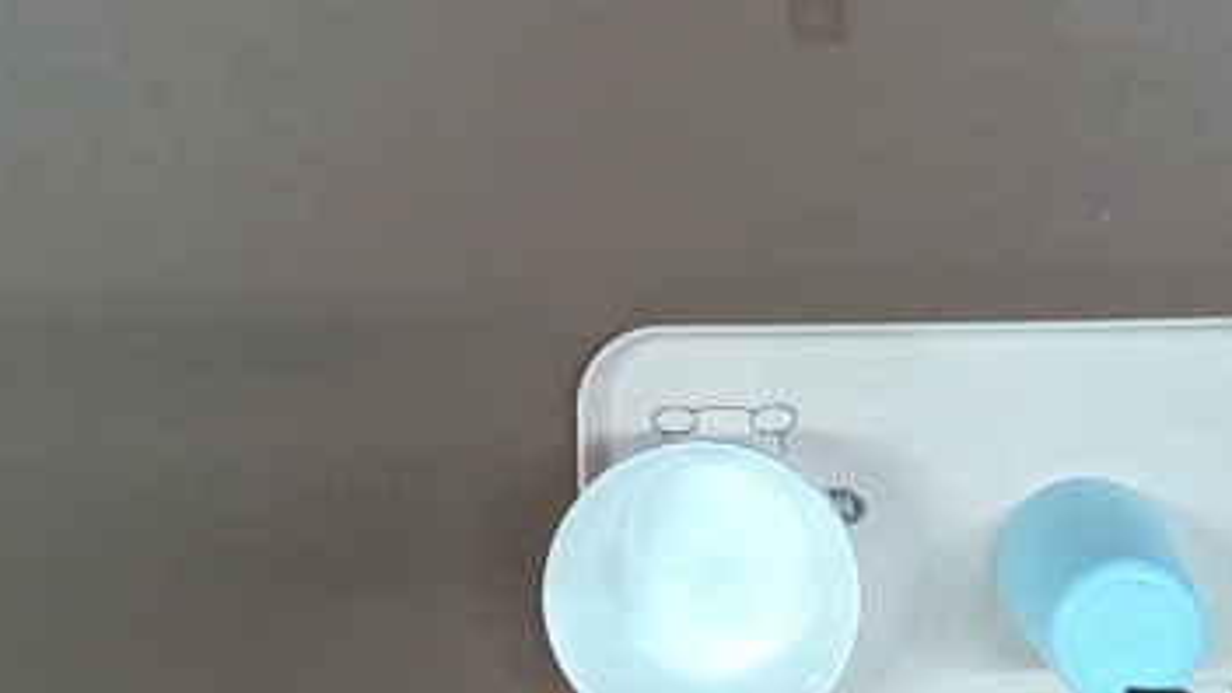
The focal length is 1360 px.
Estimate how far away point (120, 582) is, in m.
0.567
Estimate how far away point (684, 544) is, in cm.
55.0
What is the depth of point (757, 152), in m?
0.558
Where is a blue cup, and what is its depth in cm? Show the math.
Pixel: (1093, 579)
Opposite edges: (1019, 623), (1182, 560)
Size in the image = √((1182 - 1019)² + (623 - 560)²) = 175 px
True size ≈ 6.5 cm
Distance from the camera = focal length · true size / size in the image = 1360 · 6.5 / 175 = 50.5 cm
